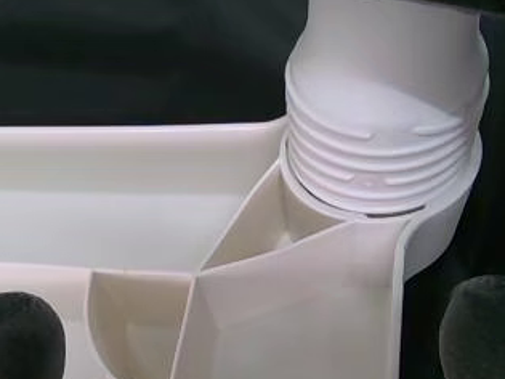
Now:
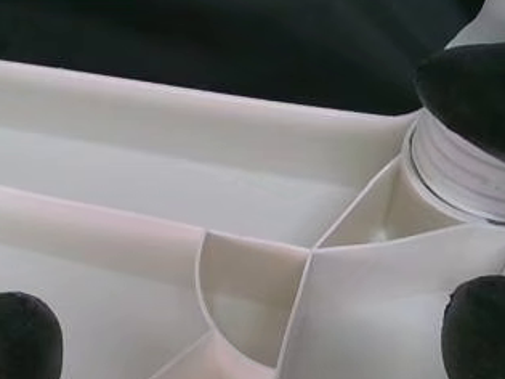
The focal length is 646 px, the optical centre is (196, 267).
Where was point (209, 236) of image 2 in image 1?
[95, 276]
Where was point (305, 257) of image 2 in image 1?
[189, 283]
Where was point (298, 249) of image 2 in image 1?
[182, 275]
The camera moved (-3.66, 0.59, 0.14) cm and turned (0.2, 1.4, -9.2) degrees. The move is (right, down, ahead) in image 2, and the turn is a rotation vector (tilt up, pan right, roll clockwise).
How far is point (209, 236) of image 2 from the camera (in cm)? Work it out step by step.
Match in image 1: (95, 276)
Lens distortion: small
With the camera's turn undone = (95, 276) rotated by (-0.2, -1.4, 9.2) degrees = (79, 261)
Disparity in x = 79 - 209 = -130 px
Pixels from centre = 79 - 196 = -117 px
Depth = (focal length * move right - pixels from centre * move ahead) / disparity = (646 * (-3.66) - (-117) * 0.14) / (-130) = (-2364.36 - (-16.38)) / (-130) = -2347.98 / (-130) = 18.1 cm
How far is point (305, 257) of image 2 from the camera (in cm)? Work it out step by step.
Match in image 1: (189, 283)
Lens distortion: small
With the camera's turn undone = (189, 283) rotated by (-0.2, -1.4, 9.2) degrees = (171, 283)
Disparity in x = 171 - 305 = -134 px
Pixels from centre = 171 - 196 = -25 px
Depth = (focal length * move right - pixels from centre * move ahead) / disparity = (646 * (-3.66) - (-25) * 0.14) / (-134) = (-2364.36 - (-3.5)) / (-134) = -2360.86 / (-134) = 17.6 cm
